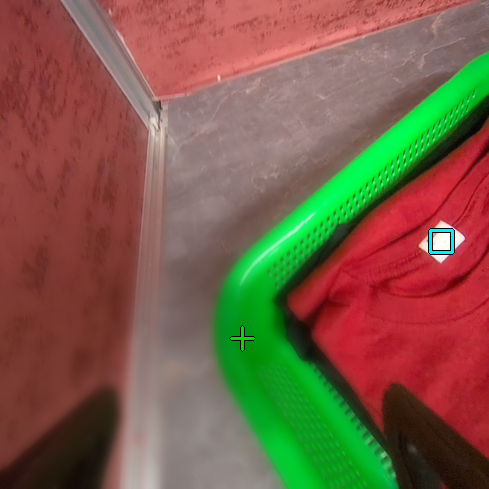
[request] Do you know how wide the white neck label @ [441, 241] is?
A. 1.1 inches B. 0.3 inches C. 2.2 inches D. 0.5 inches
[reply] A.
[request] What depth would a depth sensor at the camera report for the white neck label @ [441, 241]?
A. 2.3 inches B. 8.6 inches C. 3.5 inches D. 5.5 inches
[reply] B.
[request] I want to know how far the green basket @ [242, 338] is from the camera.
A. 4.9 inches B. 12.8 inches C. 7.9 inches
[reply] C.
